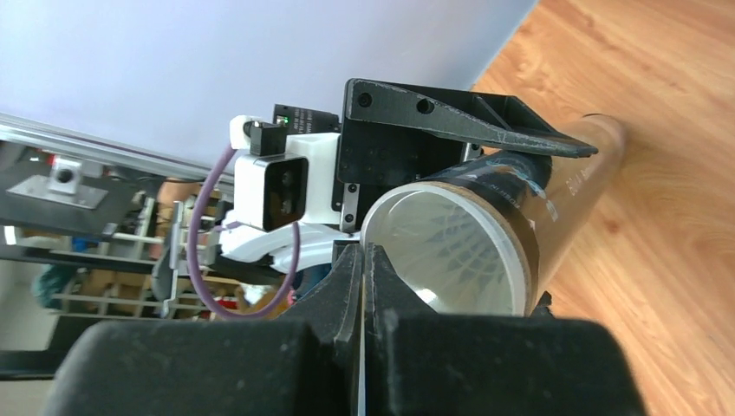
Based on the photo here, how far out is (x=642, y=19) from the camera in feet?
1.388

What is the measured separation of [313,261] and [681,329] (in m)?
0.403

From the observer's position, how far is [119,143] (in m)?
0.667

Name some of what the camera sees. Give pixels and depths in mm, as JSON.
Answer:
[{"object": "white feather shuttlecock", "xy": [451, 251], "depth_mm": 158}]

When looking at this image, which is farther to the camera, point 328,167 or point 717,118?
point 717,118

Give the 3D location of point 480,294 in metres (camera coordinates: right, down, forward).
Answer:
(0.048, 0.036, 0.153)

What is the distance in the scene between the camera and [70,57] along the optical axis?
0.549m

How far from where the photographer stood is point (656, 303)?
35.6cm

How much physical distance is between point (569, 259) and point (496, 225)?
390 millimetres

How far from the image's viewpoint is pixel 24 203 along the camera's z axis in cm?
68.0

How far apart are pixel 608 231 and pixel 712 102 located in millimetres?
152

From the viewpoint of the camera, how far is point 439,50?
65.3cm

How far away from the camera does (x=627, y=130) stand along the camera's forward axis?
16.23 inches

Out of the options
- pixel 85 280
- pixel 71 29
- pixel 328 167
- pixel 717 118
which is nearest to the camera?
pixel 328 167

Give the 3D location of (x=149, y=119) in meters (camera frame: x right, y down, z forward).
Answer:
(-0.373, -0.151, 0.643)

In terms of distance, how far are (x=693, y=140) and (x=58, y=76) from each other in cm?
83.0

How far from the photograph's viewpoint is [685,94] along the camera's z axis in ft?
1.222

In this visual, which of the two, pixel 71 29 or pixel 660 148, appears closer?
pixel 660 148
